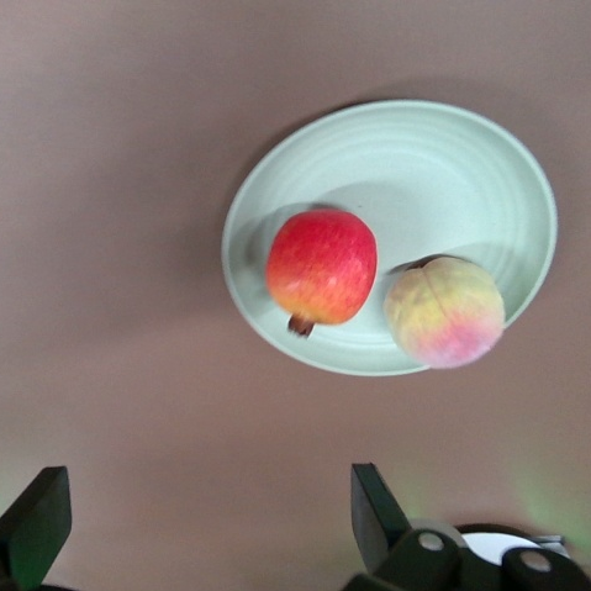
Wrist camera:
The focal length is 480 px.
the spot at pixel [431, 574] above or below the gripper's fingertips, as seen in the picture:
below
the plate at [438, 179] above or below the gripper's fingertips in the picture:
above
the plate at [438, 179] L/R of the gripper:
right
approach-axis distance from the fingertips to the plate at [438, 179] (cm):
17.1
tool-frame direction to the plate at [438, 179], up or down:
up
